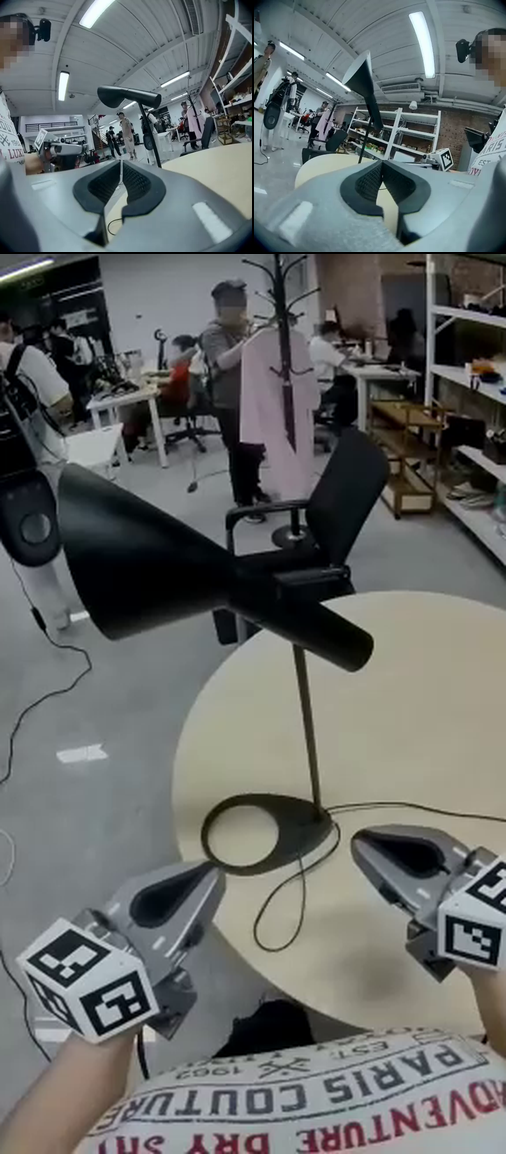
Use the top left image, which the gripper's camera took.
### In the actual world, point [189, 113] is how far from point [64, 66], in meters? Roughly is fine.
3.4

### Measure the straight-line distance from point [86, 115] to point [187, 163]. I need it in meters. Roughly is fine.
4.4

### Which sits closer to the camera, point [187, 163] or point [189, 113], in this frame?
point [187, 163]

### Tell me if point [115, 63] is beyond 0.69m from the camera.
yes

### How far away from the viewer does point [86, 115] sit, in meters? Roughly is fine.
3.8

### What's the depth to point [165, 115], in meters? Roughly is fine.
5.1

